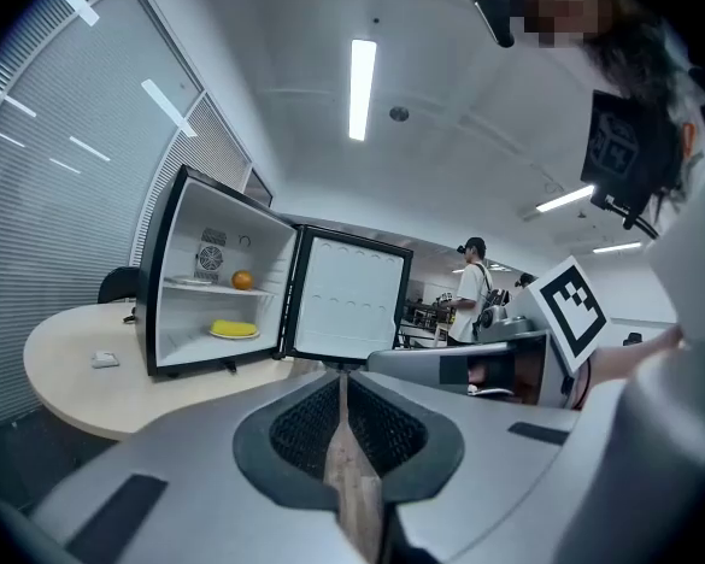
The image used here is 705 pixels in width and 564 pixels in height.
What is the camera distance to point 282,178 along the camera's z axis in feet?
9.11

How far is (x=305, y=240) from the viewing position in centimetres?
57.3

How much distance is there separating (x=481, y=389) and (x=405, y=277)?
564mm

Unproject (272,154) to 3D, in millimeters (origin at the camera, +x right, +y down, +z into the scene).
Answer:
(-1174, -1919, 2252)

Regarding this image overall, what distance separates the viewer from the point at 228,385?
35.5cm

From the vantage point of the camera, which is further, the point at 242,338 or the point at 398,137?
the point at 398,137

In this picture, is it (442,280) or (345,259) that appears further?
(442,280)

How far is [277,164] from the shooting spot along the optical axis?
247.8cm

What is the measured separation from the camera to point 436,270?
15.568 feet

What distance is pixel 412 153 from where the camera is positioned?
2668 millimetres

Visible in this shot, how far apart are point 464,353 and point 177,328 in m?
0.69

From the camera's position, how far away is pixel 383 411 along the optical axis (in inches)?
2.91

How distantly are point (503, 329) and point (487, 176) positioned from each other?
4.05 metres

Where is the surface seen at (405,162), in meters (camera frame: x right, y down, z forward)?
(0.958, -2.117, 2.825)

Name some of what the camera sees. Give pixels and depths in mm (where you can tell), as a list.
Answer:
- plate (234, 338): 492 mm
- orange (241, 280): 498 mm
- person (476, 292)

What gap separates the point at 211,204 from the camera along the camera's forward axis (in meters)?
0.38

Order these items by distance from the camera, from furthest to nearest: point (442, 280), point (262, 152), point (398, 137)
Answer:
point (442, 280) > point (398, 137) > point (262, 152)

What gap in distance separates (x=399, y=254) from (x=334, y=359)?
0.43 m
